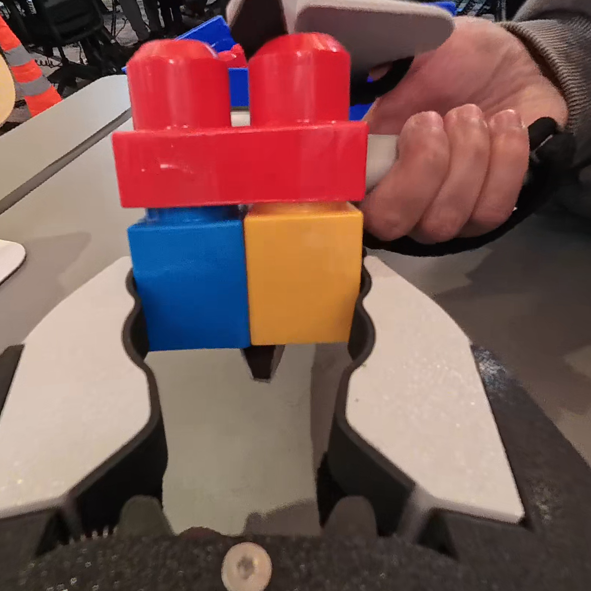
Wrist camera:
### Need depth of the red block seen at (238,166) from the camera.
10.1 cm

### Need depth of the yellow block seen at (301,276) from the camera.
11.3 cm

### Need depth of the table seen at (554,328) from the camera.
26.2 cm

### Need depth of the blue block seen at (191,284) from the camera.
11.0 cm

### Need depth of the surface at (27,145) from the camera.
51.1 cm

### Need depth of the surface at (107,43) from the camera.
286.1 cm

